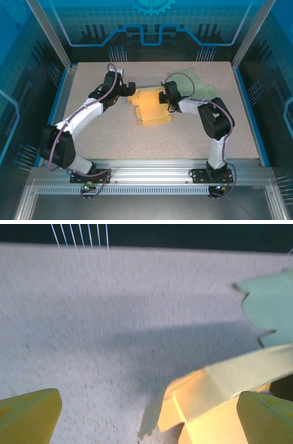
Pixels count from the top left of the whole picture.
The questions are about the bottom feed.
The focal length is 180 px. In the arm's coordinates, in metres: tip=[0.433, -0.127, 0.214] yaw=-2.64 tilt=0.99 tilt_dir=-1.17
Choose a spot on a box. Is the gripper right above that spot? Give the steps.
Box: at (215, 393)
Spot straight below the gripper: (128, 420)
Offset right in the picture: about 0.075 m
Offset up in the picture: about 0.018 m
Picture right, in the arm's axes = (cos(yaw), sin(yaw)) = (cos(-2.64), sin(-2.64)) = (-0.877, -0.481)
Picture up, in the arm's axes = (-sin(yaw), cos(yaw)) = (0.481, -0.877)
Move = offset right * picture right + offset up * picture up = 0.075 * (-0.877, -0.481) + 0.018 * (0.481, -0.877) = (-0.057, -0.052) m
Target = tip + move = (0.433, -0.127) + (-0.057, -0.052) = (0.376, -0.179) m
Length of the move = sqrt((-0.057)^2 + (-0.052)^2) = 0.077 m
Lined up (within 0.02 m)? 0.077 >= 0.02, so no
